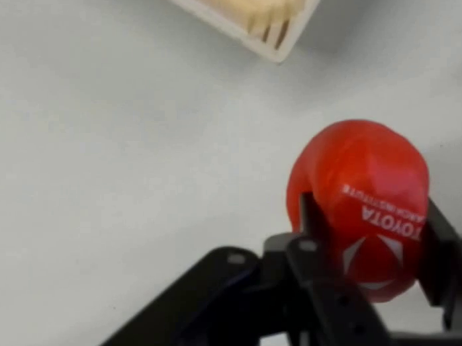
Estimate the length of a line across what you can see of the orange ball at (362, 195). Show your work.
Real span ≈ 5.2 cm
Edge pixels: (307, 144), (423, 252)
Span in pixels = √((423 - 307)² + (252 - 144)²) = 158 px
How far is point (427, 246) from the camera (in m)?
0.144
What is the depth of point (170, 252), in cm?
29.6
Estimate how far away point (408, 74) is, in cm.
25.4
